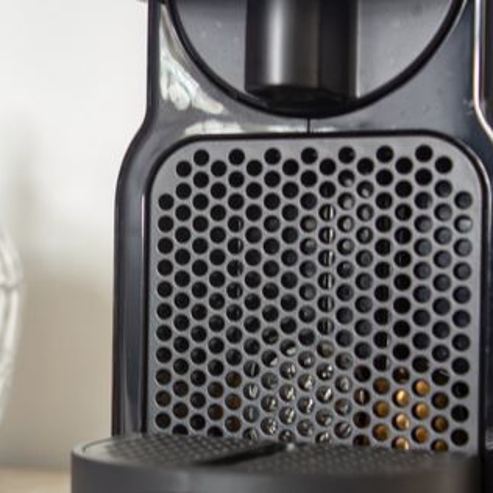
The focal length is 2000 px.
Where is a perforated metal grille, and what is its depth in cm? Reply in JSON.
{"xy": [315, 292], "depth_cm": 54.1}
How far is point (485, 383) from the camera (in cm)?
52.5
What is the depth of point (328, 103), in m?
0.54
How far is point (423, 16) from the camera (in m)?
0.53
